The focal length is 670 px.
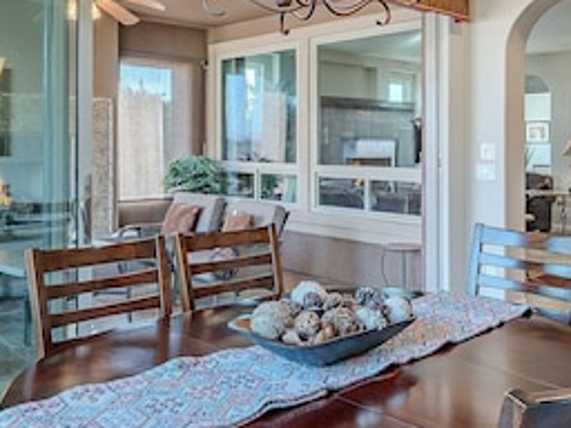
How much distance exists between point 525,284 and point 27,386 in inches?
71.2

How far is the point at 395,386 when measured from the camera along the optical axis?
1.63 metres

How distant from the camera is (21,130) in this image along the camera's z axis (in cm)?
294

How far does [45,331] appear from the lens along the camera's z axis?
6.86 feet

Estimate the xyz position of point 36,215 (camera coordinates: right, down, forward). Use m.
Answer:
(-1.10, -0.01, 3.04)

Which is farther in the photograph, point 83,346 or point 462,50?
point 462,50

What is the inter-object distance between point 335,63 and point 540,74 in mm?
5522

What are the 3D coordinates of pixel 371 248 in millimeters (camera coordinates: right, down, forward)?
(781, 291, 6098)

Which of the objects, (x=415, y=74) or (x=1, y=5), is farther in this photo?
(x=415, y=74)

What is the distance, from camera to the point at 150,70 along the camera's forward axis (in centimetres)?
763

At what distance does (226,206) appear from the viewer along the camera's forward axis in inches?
216

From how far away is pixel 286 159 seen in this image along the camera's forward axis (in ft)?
23.0

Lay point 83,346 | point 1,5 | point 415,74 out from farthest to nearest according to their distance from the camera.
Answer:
point 415,74 > point 1,5 > point 83,346

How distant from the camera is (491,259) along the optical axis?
104 inches

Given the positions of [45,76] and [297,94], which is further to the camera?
[297,94]

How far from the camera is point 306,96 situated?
6.68 m

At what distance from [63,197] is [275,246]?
1.04 m

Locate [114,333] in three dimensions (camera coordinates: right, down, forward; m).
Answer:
(-0.50, 0.34, 2.07)

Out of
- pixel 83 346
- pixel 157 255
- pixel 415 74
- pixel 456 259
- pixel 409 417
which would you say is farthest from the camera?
pixel 415 74

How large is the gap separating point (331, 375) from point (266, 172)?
5.67 metres

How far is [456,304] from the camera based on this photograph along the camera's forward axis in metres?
2.33

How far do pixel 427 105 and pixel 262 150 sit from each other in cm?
269

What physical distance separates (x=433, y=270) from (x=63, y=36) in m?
3.11
